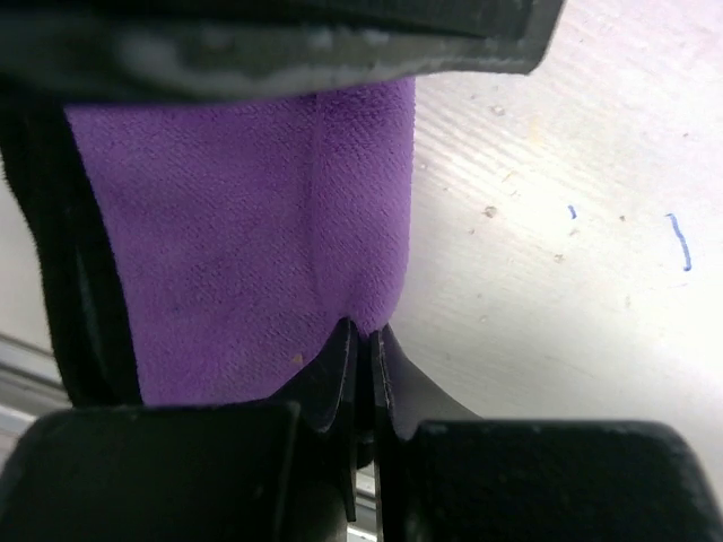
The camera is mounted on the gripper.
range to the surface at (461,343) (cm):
17.1
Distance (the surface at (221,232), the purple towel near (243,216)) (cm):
0.9
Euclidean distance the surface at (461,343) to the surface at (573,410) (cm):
5.5
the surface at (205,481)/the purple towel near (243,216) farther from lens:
purple towel near (243,216)
